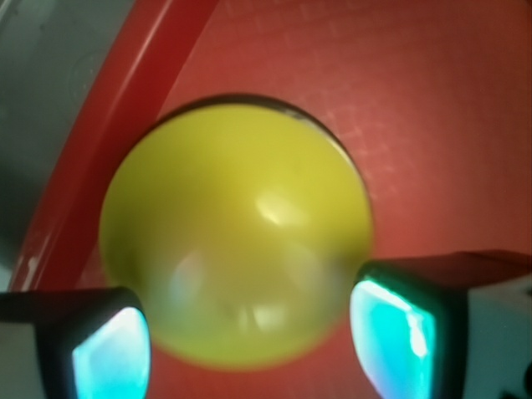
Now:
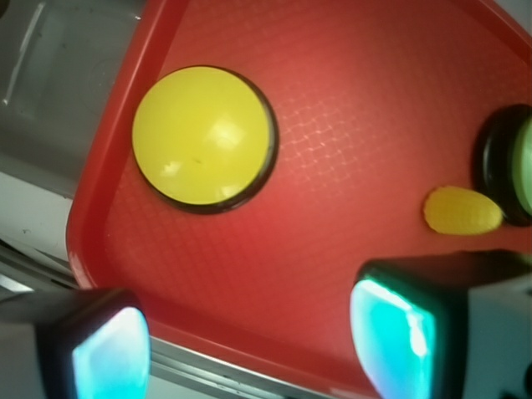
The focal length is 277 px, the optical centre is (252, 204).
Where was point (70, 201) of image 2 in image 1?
[14, 273]
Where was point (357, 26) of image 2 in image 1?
[492, 63]
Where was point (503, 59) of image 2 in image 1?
out of view
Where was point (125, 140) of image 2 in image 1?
[99, 204]
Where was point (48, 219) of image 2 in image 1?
out of view
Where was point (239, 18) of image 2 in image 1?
[316, 19]
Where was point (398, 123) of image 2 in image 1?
[526, 219]
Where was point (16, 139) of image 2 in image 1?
out of view
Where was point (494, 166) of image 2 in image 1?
out of view
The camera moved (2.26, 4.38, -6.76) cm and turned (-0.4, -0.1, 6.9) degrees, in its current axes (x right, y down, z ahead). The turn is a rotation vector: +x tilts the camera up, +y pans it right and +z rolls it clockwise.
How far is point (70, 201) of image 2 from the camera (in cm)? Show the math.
Match in image 1: (14, 273)
Lens distortion: too large to triangulate
Depth ~ 17.9 cm
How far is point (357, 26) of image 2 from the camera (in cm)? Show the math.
Match in image 1: (492, 63)
Lens distortion: too large to triangulate
Depth ~ 16.5 cm
